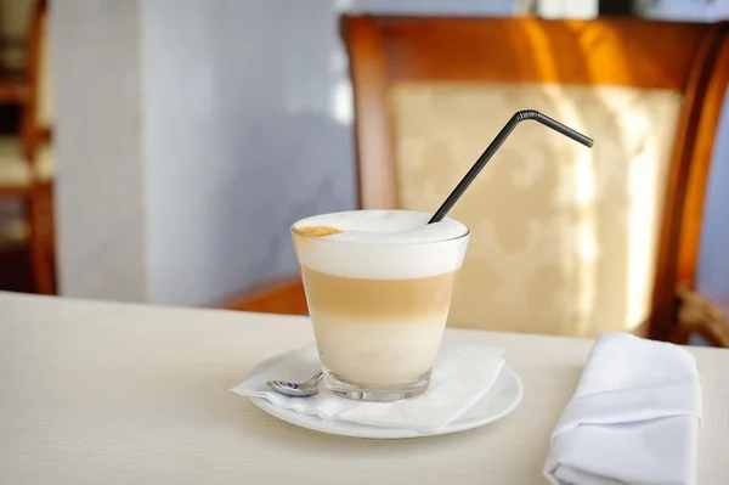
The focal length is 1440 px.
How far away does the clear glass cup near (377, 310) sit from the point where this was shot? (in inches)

29.3 inches

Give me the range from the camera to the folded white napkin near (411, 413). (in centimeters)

71.7 centimeters

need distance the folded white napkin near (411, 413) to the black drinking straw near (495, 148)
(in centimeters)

15.1 centimeters

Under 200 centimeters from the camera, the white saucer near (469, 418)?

yes

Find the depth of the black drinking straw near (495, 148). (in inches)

30.2 inches

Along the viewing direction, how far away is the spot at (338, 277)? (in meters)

0.740 meters

